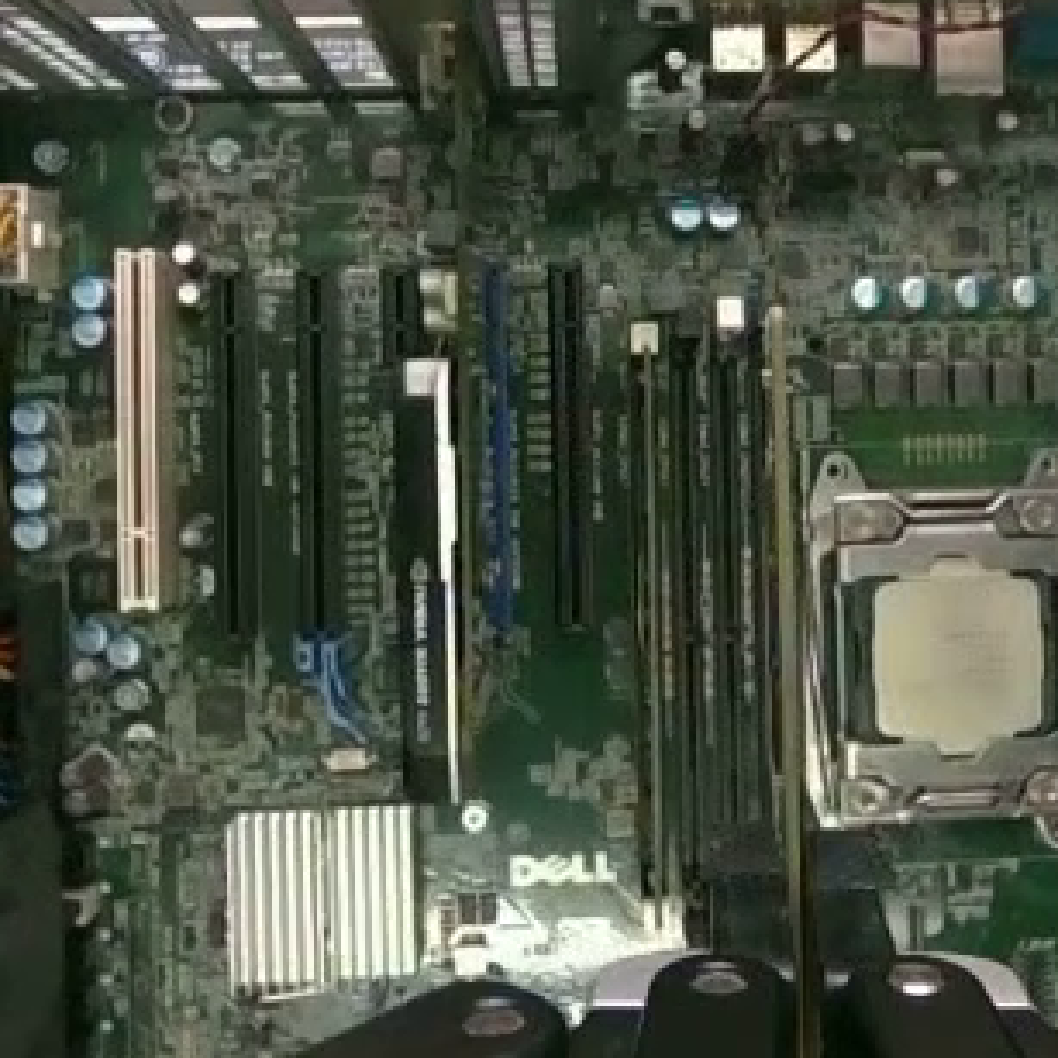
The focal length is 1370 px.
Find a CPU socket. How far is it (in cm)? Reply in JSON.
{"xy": [959, 708], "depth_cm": 34.0}
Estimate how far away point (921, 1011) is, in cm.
11.0
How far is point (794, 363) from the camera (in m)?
0.347
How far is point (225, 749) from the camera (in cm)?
33.1
